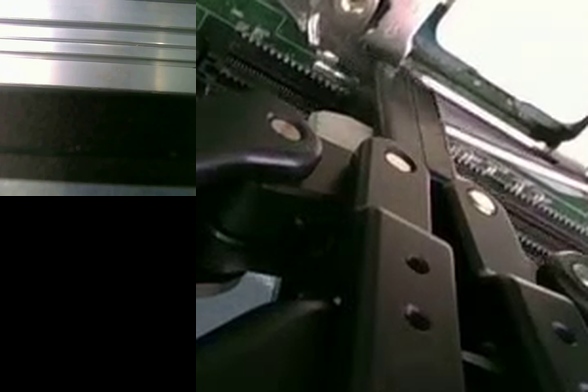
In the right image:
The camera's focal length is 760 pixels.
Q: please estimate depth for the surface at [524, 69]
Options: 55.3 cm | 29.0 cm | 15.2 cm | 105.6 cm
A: 15.2 cm
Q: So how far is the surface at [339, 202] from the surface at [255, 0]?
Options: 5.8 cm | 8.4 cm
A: 5.8 cm
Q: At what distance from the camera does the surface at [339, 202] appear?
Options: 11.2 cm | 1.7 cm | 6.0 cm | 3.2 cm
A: 11.2 cm
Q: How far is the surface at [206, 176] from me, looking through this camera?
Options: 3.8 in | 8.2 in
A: 3.8 in
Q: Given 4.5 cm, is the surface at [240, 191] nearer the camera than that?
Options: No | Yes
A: No
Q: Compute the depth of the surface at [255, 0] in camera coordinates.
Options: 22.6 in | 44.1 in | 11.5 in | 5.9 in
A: 5.9 in
